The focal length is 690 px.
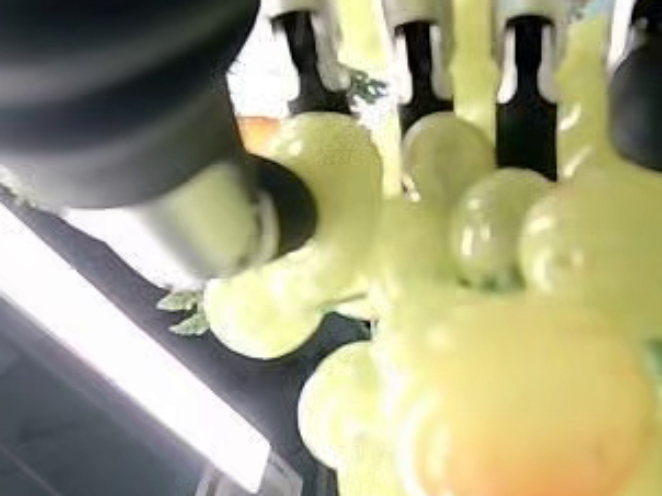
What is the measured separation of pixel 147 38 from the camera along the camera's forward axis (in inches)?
2.73

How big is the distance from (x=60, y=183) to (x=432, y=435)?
0.163ft

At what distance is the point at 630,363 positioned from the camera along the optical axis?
0.071m

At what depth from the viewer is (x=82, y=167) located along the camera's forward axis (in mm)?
80

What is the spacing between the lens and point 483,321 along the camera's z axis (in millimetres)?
75

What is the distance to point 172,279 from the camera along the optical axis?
0.343 ft

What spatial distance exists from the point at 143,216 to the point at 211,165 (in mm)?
10

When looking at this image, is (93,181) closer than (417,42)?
Yes

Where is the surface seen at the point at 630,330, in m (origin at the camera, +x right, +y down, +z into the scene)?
(0.037, 0.010, 0.081)

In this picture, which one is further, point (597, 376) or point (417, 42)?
point (417, 42)

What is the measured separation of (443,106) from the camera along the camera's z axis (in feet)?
0.522

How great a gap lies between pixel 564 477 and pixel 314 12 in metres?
0.113

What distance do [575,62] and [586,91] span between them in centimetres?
1.4

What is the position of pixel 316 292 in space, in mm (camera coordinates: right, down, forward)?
(-3, 8, 130)

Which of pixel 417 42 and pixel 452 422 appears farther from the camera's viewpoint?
pixel 417 42

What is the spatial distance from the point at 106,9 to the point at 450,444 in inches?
2.09

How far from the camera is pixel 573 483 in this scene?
6.8cm

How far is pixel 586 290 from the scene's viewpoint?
0.082 metres

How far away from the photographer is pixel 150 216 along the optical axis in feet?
0.297

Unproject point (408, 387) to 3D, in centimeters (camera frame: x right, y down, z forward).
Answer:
(0.9, 1.5, 7.5)

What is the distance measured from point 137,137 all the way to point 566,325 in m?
0.051
